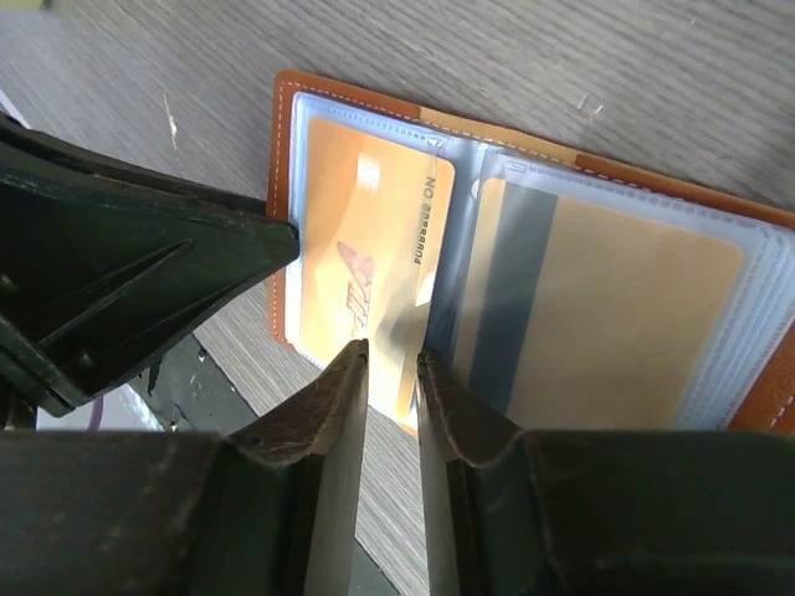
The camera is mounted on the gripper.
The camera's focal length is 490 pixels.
distance left right from fingers to the card holder at (765, 409)?
Options: right: 7.5 centimetres | left: 7.5 centimetres
Answer: right: 7.5 centimetres
Robot self-check: advance 5 centimetres in gripper direction; still short of the tan credit card at (379, 193)?
Options: No | Yes
Answer: No
Quick one: lateral offset from the jaws to the tan credit card at (379, 193)?
Answer: Left: 0.3 centimetres.
